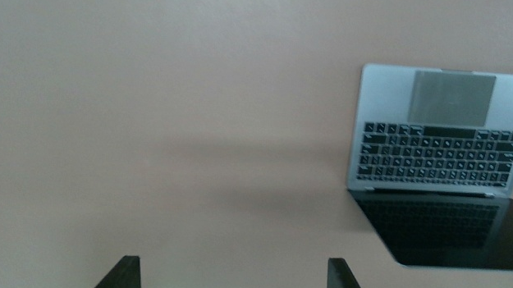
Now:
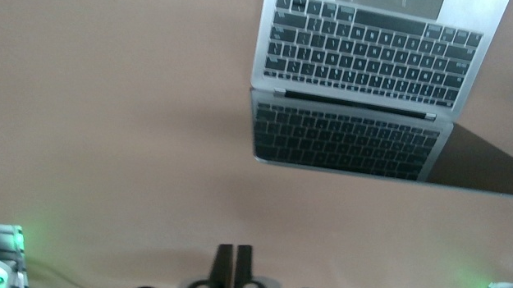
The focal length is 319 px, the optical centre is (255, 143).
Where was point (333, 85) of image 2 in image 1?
[410, 181]
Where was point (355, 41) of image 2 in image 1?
[424, 148]
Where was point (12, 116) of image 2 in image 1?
[165, 226]
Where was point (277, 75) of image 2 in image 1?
[367, 178]
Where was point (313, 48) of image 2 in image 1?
[393, 156]
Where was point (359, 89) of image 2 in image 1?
[430, 181]
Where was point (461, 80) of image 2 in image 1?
[510, 166]
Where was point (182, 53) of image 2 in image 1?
[294, 169]
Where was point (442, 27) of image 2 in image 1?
[489, 130]
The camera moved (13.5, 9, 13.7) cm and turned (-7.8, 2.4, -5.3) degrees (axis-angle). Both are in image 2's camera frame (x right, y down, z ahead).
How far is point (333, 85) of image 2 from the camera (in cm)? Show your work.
In image 1: (410, 181)
Lens distortion: small
Without the rotation = (410, 181) rotated by (7.8, -2.4, 5.3) degrees = (390, 150)
Parallax in y = 150 − 85 = 65 px
Pixels from centre = 150 − 143 = 7 px
Depth = (focal length × move down − pixels from centre × move ahead) ÷ parallax = (319 × 9 − 7 × 13.7) ÷ 65 = (2871 − 95.9) ÷ 65 = 2775.1 ÷ 65 = 42.7 cm
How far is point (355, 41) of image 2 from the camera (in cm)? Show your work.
In image 1: (424, 148)
Lens distortion: small
Without the rotation = (424, 148) rotated by (7.8, -2.4, 5.3) degrees = (409, 120)
Parallax in y = 120 − 41 = 79 px
Pixels from centre = 120 − 143 = -23 px
Depth = (focal length × move down − pixels from centre × move ahead) ÷ parallax = (319 × 9 − (-23) × 13.7) ÷ 79 = (2871 − (-315.1)) ÷ 79 = 3186.1 ÷ 79 = 40.3 cm
